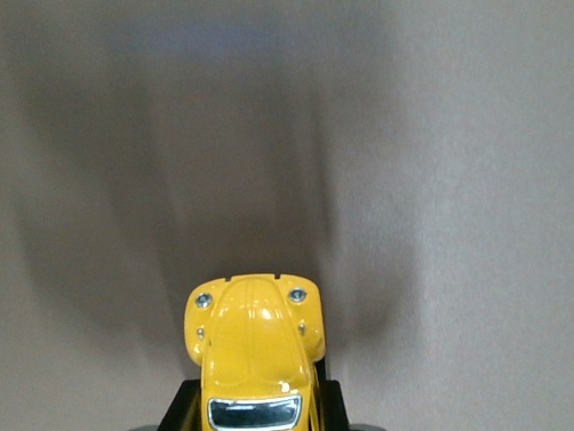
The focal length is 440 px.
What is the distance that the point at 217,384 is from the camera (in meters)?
0.121

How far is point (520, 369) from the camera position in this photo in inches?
6.22

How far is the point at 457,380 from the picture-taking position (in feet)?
0.526

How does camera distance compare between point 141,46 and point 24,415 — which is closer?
point 141,46

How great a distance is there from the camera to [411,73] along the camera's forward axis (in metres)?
0.143

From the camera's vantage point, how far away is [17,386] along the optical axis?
6.79 inches

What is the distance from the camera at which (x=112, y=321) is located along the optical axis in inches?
6.49

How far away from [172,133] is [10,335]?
0.335 feet

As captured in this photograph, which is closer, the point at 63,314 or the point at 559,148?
the point at 559,148

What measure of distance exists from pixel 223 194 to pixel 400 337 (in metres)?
0.082

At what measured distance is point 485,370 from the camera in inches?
6.26

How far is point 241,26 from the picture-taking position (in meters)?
0.144

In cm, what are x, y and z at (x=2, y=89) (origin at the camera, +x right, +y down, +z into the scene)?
(-9.7, -4.3, 15.2)

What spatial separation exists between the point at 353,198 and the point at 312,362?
2.21 inches

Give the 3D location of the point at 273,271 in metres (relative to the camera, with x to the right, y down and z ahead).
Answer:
(-0.005, 0.020, 0.157)

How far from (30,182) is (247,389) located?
10.7cm

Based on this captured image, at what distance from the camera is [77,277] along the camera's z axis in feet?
0.533

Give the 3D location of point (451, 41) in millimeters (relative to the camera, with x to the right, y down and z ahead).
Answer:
(52, -55, 141)

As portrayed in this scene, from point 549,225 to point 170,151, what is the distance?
0.131 meters

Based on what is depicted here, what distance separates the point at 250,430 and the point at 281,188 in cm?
7.7

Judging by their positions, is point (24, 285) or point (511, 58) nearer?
point (511, 58)
